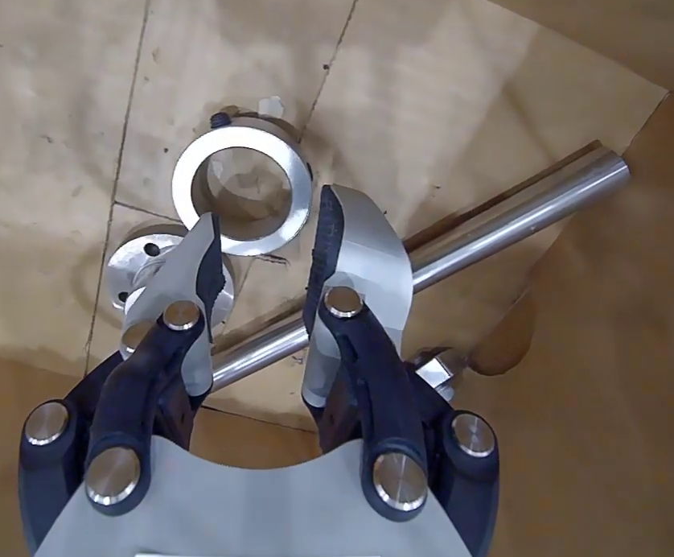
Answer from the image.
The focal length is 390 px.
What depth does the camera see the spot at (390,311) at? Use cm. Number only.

9.8

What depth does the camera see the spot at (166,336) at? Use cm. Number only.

7.9

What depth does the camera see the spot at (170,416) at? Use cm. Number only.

7.5

